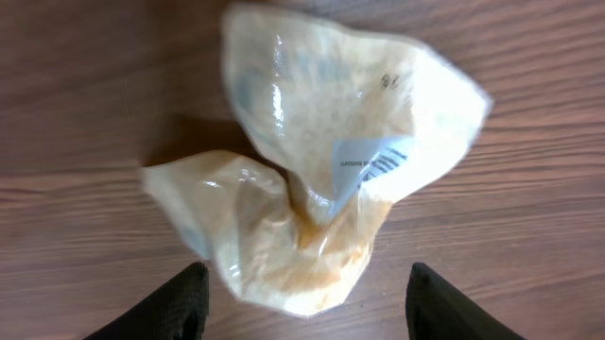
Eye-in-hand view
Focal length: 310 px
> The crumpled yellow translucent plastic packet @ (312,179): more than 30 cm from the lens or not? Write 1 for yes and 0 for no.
0
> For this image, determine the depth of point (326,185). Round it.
12 cm.
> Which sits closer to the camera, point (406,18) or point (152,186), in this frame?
The nearer one is point (406,18).
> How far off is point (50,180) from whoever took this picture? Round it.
18 cm from the camera.
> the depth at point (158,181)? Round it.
17 cm.
